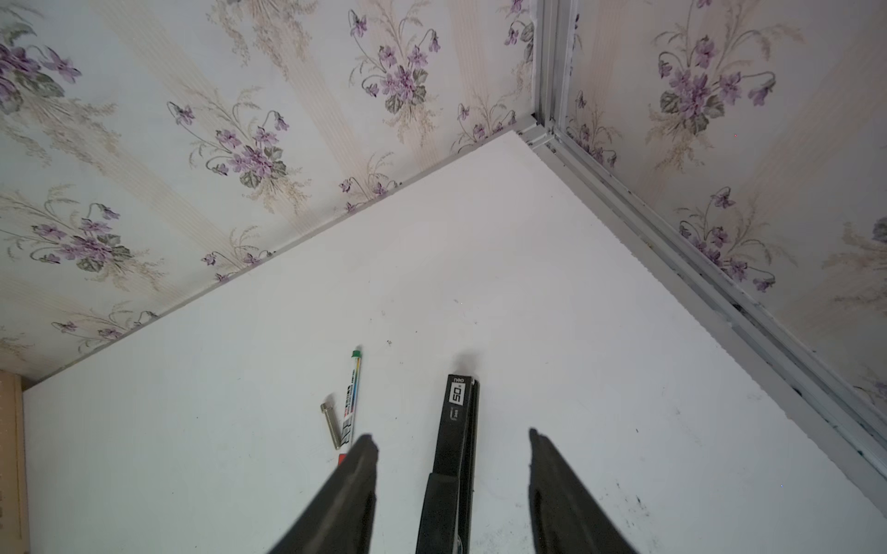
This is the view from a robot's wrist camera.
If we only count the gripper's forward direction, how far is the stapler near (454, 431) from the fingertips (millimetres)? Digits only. 125
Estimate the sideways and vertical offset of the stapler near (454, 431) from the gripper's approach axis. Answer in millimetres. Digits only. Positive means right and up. [8, -149]
